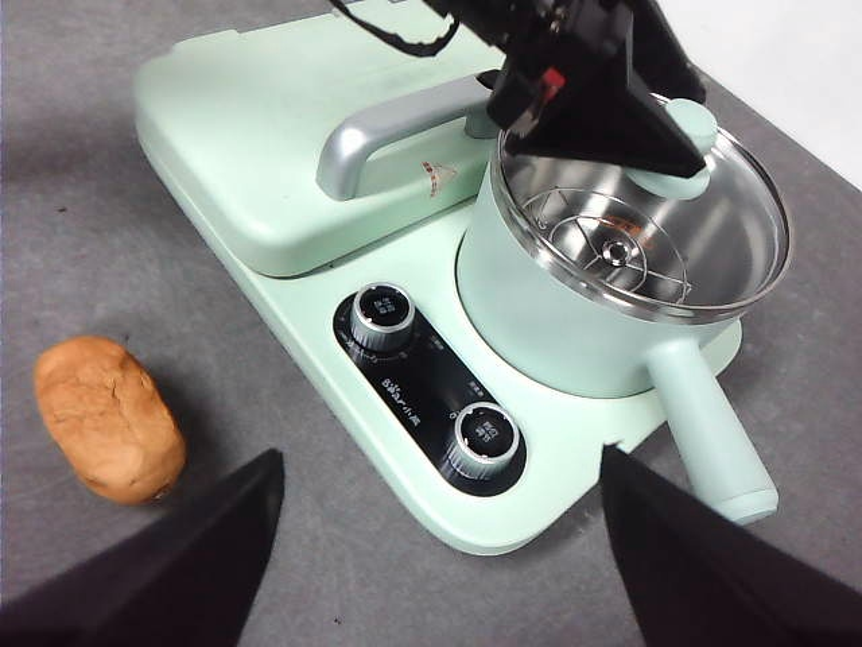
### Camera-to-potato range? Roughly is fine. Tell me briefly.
Roughly 0.29 metres.

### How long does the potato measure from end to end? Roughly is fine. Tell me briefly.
0.09 metres.

